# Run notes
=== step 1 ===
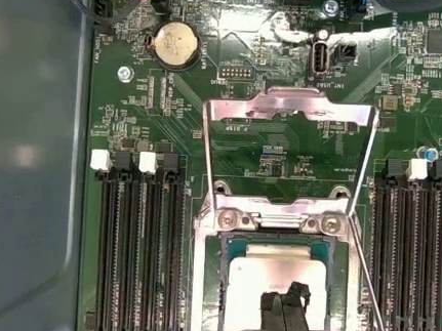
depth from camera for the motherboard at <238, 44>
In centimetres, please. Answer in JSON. {"value_cm": 18.9}
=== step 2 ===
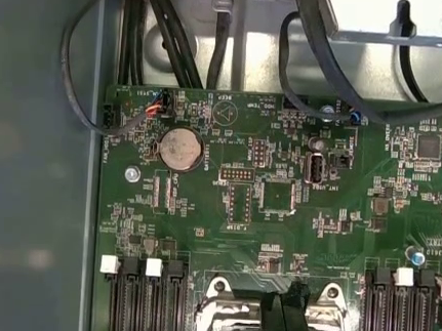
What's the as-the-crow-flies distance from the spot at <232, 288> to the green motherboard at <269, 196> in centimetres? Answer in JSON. {"value_cm": 4.9}
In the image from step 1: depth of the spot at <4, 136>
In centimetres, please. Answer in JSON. {"value_cm": 13.8}
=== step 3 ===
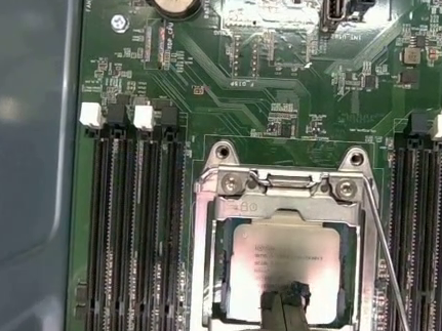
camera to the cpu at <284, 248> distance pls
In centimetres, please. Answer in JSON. {"value_cm": 16.3}
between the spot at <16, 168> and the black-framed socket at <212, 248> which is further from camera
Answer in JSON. {"value": "black-framed socket at <212, 248>"}
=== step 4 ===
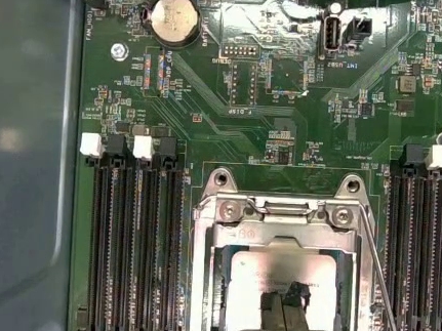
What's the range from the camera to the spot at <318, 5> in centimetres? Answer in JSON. {"value_cm": 16.8}
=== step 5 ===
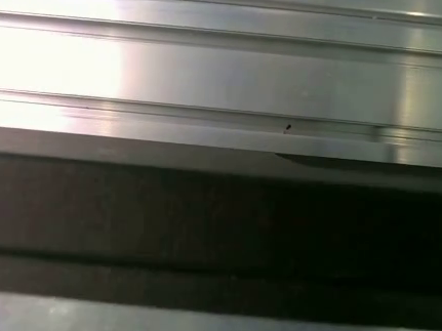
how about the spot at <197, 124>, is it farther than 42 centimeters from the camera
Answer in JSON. {"value": false}
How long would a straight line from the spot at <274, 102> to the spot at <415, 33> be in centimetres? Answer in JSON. {"value_cm": 8.1}
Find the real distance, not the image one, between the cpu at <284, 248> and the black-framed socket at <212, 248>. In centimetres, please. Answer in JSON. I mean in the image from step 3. {"value_cm": 3.0}
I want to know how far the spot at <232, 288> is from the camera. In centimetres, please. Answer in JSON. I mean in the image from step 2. {"value_cm": 20.6}
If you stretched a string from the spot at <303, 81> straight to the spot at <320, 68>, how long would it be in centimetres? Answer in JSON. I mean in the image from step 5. {"value_cm": 1.1}
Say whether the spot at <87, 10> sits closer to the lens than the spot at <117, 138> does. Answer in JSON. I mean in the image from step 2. {"value": true}
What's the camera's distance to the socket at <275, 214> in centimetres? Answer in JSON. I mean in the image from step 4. {"value_cm": 16.8}
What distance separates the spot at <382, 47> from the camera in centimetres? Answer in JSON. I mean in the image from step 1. {"value_cm": 18.3}
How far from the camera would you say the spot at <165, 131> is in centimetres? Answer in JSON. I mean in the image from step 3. {"value_cm": 16.1}
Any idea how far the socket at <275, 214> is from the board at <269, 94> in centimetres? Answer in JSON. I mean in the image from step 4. {"value_cm": 5.1}
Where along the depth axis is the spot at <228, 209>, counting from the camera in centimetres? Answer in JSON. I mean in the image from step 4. {"value_cm": 17.0}
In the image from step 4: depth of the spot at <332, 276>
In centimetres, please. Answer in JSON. {"value_cm": 16.5}
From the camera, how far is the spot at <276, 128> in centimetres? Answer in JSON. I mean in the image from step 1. {"value_cm": 18.8}
